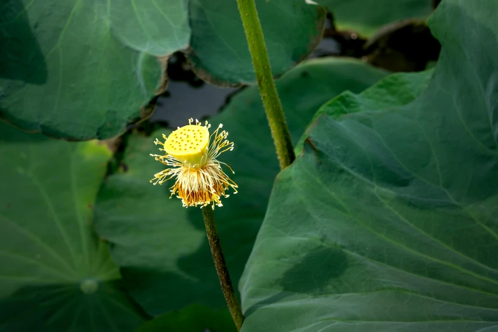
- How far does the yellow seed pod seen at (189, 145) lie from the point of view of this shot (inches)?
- That's 19.8 in.
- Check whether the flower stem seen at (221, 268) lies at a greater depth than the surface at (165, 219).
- nope
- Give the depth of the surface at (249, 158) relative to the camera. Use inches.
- The depth is 32.6 in.
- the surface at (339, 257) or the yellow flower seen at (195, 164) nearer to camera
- The yellow flower seen at (195, 164), it seems.
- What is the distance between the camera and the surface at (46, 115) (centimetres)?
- Maybe 70.3 cm.
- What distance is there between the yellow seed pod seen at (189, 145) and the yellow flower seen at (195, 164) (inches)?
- They're about 0.6 in apart.
